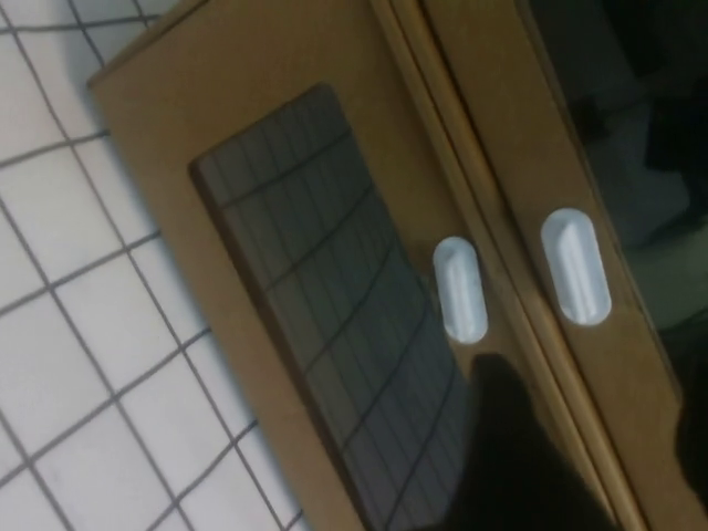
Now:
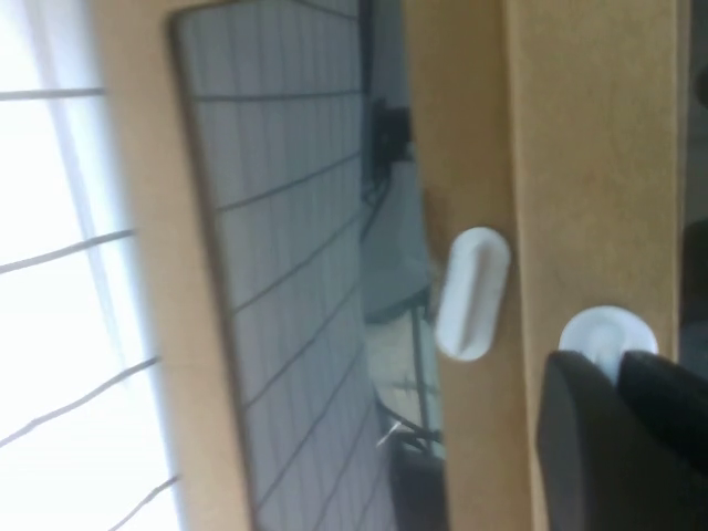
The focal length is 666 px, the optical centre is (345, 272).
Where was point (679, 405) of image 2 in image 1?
on the gripper
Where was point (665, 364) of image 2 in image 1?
on the gripper
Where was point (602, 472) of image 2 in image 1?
on the gripper
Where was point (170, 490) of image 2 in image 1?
[294, 525]
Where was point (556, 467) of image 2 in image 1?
on the gripper
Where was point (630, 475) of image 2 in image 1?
on the gripper
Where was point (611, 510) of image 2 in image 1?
on the gripper
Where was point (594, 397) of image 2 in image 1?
on the gripper
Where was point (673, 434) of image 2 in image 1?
on the gripper
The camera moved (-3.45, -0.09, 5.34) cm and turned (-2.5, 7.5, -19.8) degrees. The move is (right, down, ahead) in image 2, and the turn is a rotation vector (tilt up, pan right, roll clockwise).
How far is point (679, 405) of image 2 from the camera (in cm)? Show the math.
Match in image 1: it moves with the camera, so can't triangulate
Depth by eye ≈ 9.4 cm
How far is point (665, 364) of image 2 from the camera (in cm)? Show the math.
Match in image 1: it moves with the camera, so can't triangulate
Depth by eye ≈ 10.8 cm
